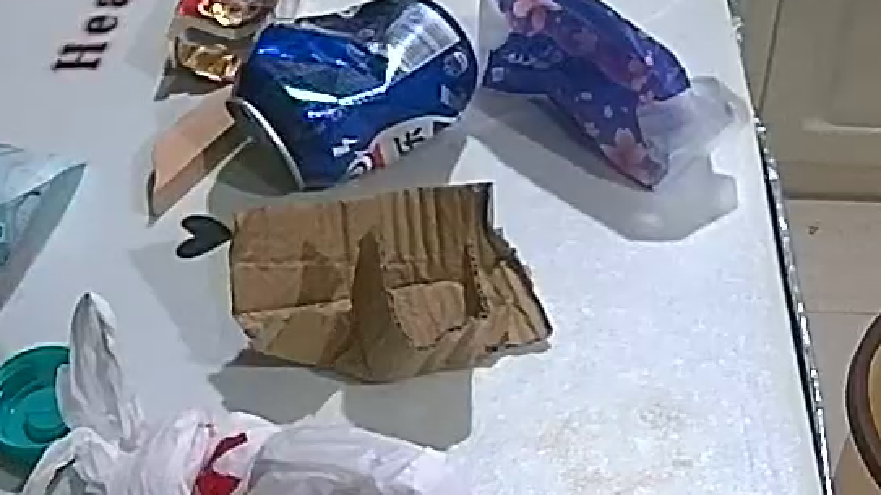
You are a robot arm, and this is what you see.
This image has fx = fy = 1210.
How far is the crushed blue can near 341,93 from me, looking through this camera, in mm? 512 mm
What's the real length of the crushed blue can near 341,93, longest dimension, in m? 0.111 m
